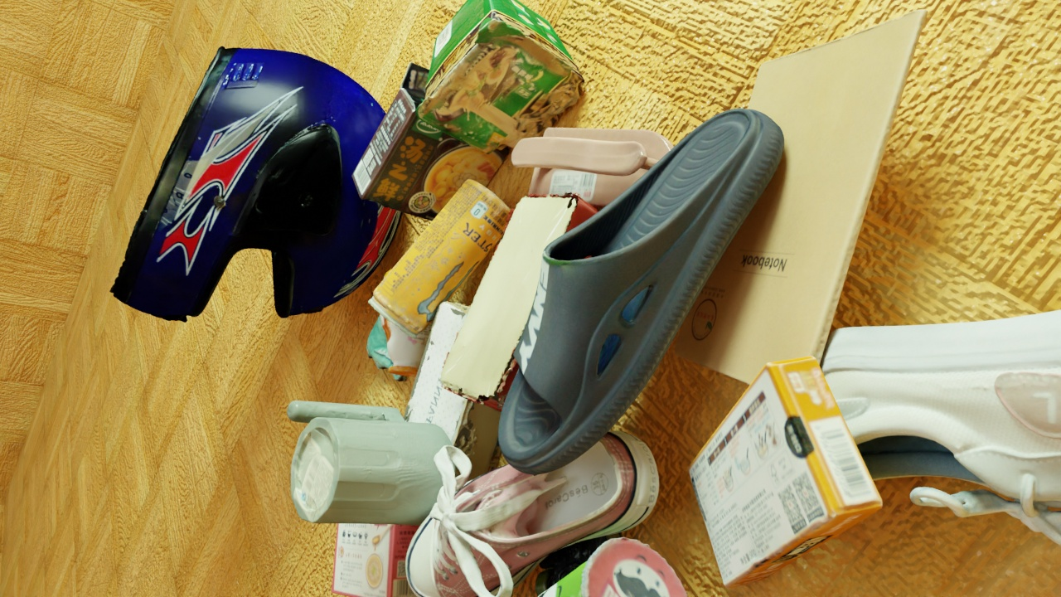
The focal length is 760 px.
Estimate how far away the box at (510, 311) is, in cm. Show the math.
Edges: (569, 194), (467, 399)
Real size across the line of sight ≈ 17.3 cm
Size in pixels = √((569 − 467)² + (399 − 194)²) = 229 px
Depth = focal length × real size / size in pixels = 760 × 17.3 / 229 = 57.4 cm
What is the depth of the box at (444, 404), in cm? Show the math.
Edges: (438, 308), (487, 471)
Real size across the line of sight ≈ 14.9 cm
Size in pixels = √((487 − 438)² + (471 − 308)²) = 170 px
Depth = focal length × real size / size in pixels = 760 × 14.9 / 170 = 66.6 cm
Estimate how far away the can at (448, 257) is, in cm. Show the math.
Edges: (495, 194), (389, 318)
Real size across the line of sight ≈ 14.7 cm
Size in pixels = √((495 − 389)² + (318 − 194)²) = 163 px
Depth = focal length × real size / size in pixels = 760 × 14.7 / 163 = 68.5 cm
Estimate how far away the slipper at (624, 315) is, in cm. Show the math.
Edges: (730, 109), (513, 468)
Real size across the line of sight ≈ 26.0 cm
Size in pixels = √((730 − 513)² + (468 − 109)²) = 419 px
Depth = focal length × real size / size in pixels = 760 × 26.0 / 419 = 47.2 cm
